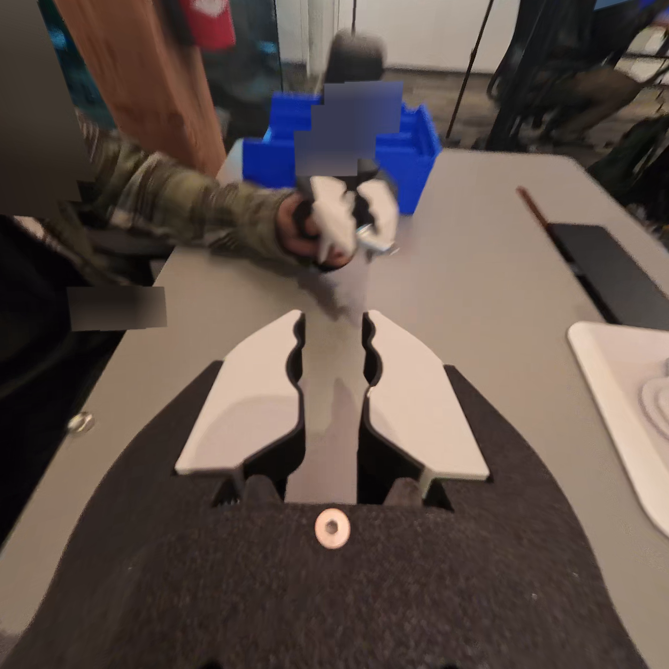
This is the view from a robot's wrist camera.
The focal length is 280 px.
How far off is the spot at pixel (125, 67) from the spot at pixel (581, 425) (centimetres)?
Somewhere around 94.6 cm.
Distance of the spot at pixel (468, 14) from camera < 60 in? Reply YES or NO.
NO
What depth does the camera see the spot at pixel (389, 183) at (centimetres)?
The camera is 26.5 cm from the spot at pixel (389, 183).
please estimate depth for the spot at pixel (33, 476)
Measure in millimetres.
Maybe 304 mm.
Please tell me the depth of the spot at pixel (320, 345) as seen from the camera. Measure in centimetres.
The depth is 32.1 cm.
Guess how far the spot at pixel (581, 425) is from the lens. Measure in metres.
I'd say 0.277 m.
